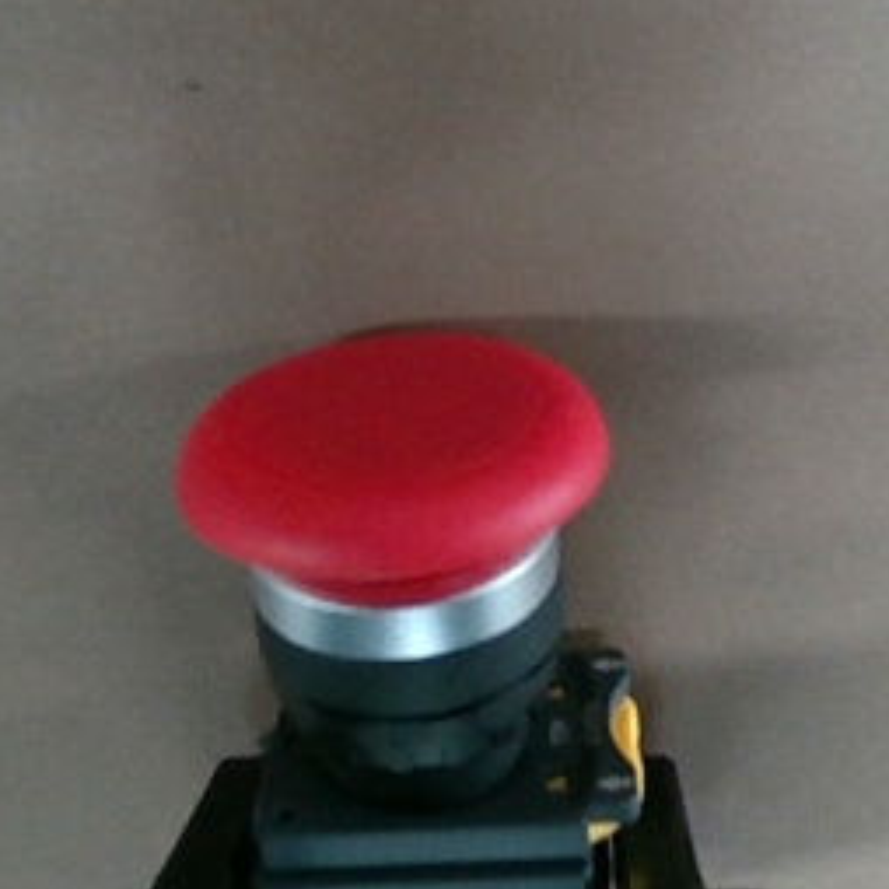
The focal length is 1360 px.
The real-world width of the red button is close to 39 mm.
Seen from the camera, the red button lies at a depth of 120 mm.
